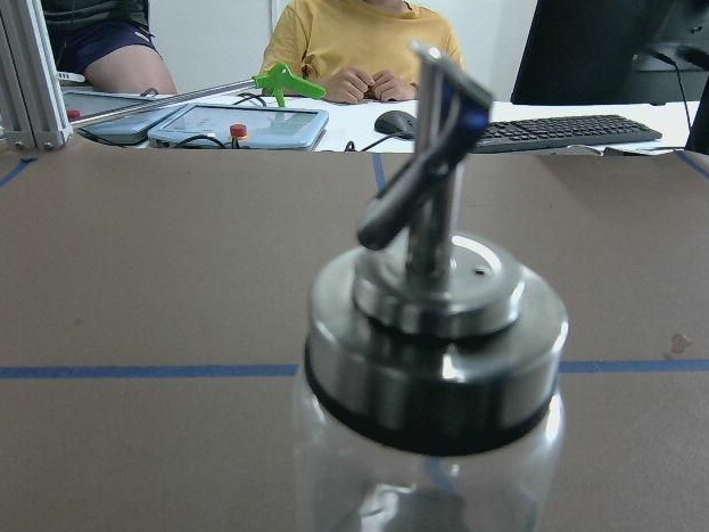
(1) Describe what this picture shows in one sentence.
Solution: A clear bottle with a metal pouring top stands on a brown surface marked with blue lines, with two people and a white desk holding computer equipment behind it.
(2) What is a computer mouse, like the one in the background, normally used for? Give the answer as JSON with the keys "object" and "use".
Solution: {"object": "computer mouse", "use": "moving the pointer and clicking on things on a computer screen"}
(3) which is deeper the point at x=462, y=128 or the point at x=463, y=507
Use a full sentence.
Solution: Ranking the point at x=462, y=128 and the point at x=463, y=507 by depth, the farther comes out as the point at x=463, y=507.
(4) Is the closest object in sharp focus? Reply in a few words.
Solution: No, it's slightly blurry.
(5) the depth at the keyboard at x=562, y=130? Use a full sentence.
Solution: The distance from the camera to the keyboard at x=562, y=130 is 105.8 cm.
